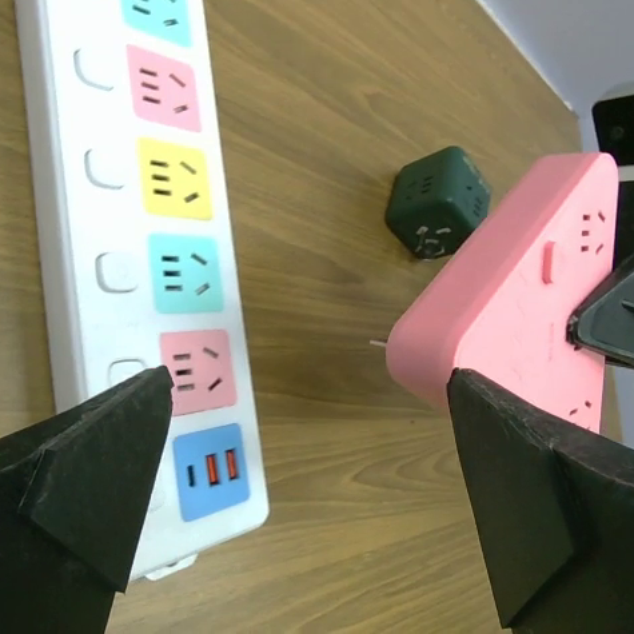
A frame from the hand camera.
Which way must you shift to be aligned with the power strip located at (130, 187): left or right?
left
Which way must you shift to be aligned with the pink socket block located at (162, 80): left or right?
left
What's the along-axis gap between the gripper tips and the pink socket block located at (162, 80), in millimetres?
about 146 millimetres
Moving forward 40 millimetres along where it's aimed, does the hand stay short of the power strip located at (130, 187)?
yes
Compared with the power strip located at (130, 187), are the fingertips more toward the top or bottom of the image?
bottom
